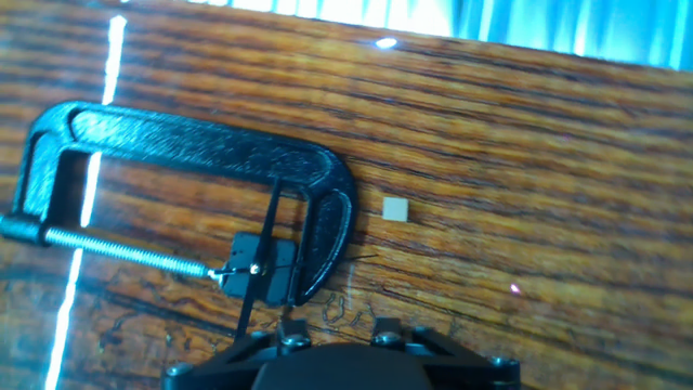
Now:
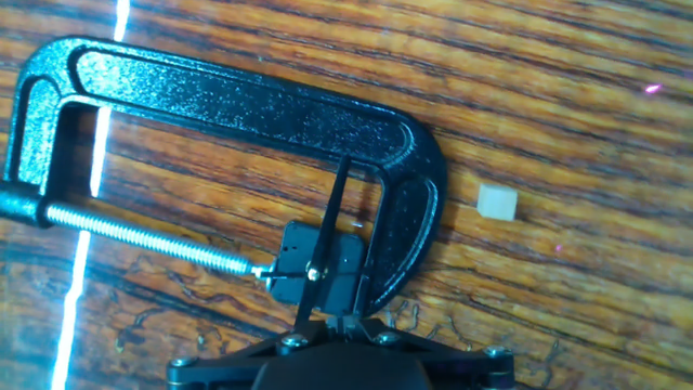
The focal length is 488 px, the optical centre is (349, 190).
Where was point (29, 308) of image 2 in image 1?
[27, 319]
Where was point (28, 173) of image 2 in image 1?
[32, 206]
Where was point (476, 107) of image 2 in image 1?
[377, 140]
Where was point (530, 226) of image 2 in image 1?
[423, 228]
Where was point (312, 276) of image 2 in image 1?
[254, 271]
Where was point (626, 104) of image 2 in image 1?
[485, 133]
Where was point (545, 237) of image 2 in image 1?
[435, 236]
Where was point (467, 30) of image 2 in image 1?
[365, 86]
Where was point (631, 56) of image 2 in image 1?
[485, 98]
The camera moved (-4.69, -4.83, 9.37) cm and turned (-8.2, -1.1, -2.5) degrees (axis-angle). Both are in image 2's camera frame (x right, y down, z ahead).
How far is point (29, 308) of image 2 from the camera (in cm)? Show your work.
Match in image 1: (27, 319)
Lens distortion: small
With the camera's turn undone = (27, 319) rotated by (8.2, 1.1, 2.5) degrees = (44, 232)
Parallax in y = 232 − 308 = -76 px
Pixels from centre = 232 − 190 = 42 px
Depth = (focal length × move down − pixels from centre × move ahead) / parallax = (488 × (-4.83) − 42 × 9.37) / (-76) = (-2357.04 − 393.54) / (-76) = -2750.58 / (-76) = 36.2 cm
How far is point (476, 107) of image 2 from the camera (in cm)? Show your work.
Match in image 1: (377, 140)
Lens distortion: small
With the camera's turn undone = (377, 140) rotated by (8.2, 1.1, 2.5) degrees = (391, 69)
Parallax in x = 391 − 476 = -85 px
Pixels from centre = 391 − 349 = 42 px
Depth = (focal length × move right − pixels from centre × move ahead) / parallax = (488 × (-4.69) − 42 × 9.37) / (-85) = (-2288.72 − 393.54) / (-85) = -2682.26 / (-85) = 31.6 cm
